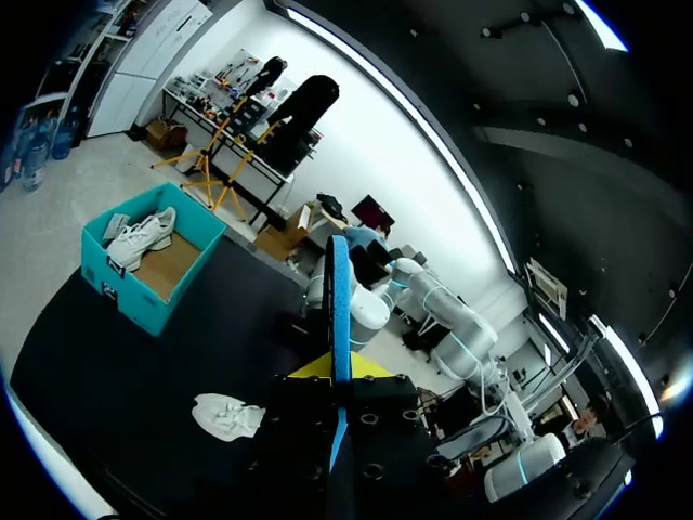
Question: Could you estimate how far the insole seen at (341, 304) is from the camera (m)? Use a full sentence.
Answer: Relative to the camera, the insole seen at (341, 304) sits at a depth of 0.091 m.

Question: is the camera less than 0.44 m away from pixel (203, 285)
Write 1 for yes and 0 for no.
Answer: 0

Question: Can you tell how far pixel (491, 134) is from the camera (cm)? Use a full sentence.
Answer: The range from the camera to pixel (491, 134) is 200.2 cm.

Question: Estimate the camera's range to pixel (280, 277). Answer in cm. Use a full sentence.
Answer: The camera is separated from pixel (280, 277) by 103.0 cm.

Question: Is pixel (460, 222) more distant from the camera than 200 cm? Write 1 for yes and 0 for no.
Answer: 1

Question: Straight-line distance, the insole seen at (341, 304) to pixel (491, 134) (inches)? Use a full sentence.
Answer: The direct distance between the insole seen at (341, 304) and pixel (491, 134) works out to 120.0 in.

